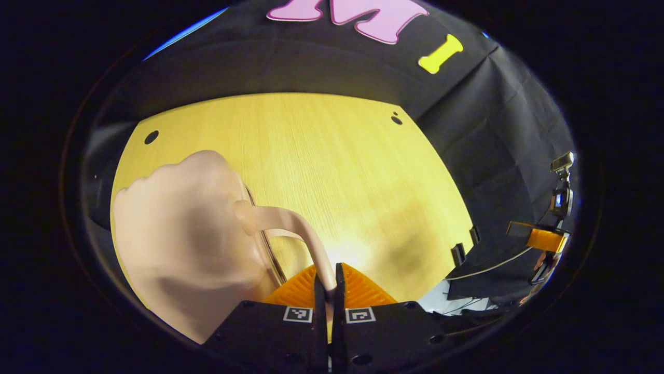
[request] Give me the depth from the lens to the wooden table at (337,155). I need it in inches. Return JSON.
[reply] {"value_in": 16.5}
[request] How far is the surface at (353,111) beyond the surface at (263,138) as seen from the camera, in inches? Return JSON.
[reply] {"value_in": 6.1}
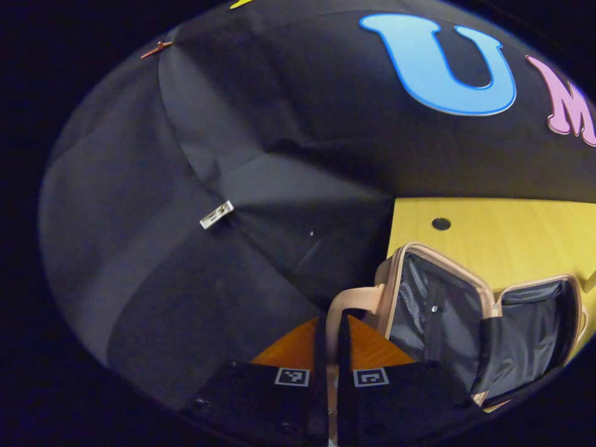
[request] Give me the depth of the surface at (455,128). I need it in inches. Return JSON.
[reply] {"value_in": 10.6}
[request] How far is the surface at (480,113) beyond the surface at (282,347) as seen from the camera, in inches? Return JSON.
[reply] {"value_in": 4.8}
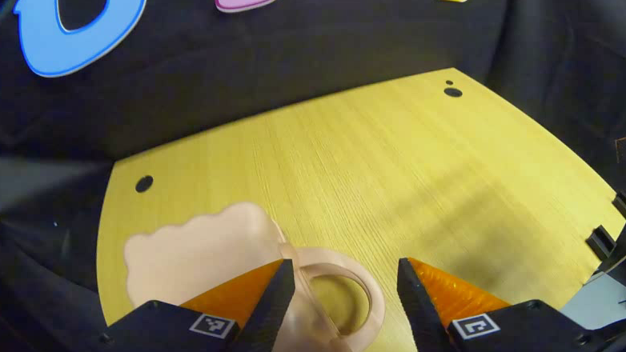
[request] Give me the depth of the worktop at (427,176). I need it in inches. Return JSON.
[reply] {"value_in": 18.4}
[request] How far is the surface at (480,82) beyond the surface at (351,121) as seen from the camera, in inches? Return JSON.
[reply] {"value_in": 4.6}
